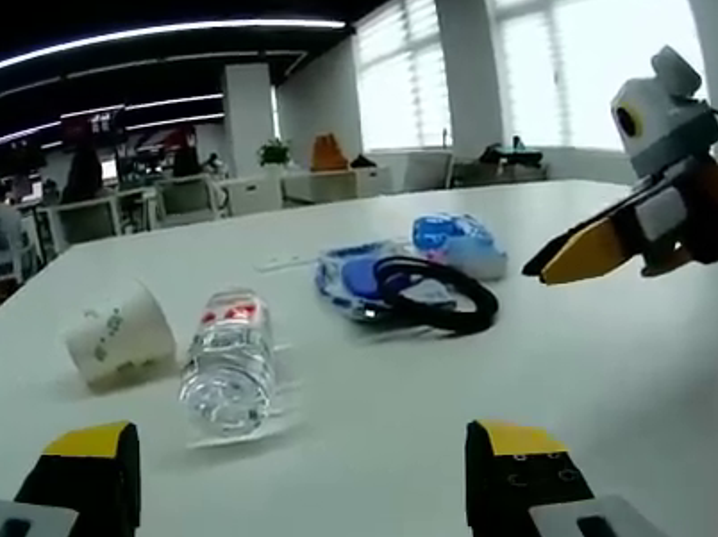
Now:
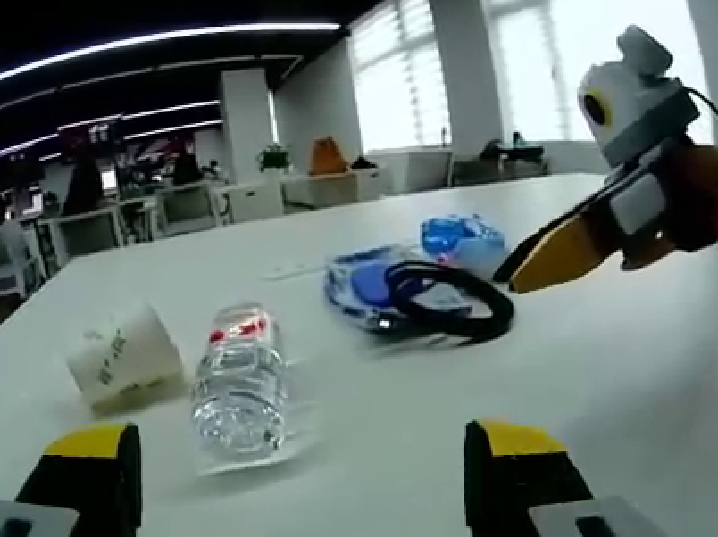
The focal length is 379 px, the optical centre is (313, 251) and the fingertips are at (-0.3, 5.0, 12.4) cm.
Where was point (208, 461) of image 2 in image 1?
[195, 434]
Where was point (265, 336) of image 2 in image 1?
[254, 319]
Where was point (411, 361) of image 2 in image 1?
[397, 350]
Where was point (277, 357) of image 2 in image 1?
[266, 342]
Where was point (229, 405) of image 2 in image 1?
[217, 380]
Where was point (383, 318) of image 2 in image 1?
[368, 308]
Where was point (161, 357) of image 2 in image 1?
[156, 338]
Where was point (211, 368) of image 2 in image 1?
[202, 346]
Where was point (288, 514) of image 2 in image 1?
[270, 485]
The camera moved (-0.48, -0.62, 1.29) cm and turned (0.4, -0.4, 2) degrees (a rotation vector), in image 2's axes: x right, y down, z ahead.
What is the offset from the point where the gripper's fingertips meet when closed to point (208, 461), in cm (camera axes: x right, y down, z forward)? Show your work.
Match in image 1: (195, 434)
Lens distortion: too large to triangulate
Depth by eye ≈ 19.8 cm
Right of the camera ≈ -6.4 cm
Down from the camera ≈ 12.7 cm
Offset = (right, down, depth) - fingertips = (-6.4, 12.7, 19.8) - (-0.3, 5.0, 12.4) = (-6.1, 7.7, 7.4) cm
Would the fingertips close on that exact spot? no
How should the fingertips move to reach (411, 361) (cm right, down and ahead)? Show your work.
Match in image 1: (397, 350)
Lens distortion: too large to triangulate
Depth by eye ≈ 28.4 cm
Right of the camera ≈ 7.8 cm
Down from the camera ≈ 8.7 cm
Offset = (right, down, depth) - fingertips = (7.8, 8.7, 28.4) - (-0.3, 5.0, 12.4) = (8.1, 3.7, 16.0) cm
Would the fingertips close on that exact spot? no
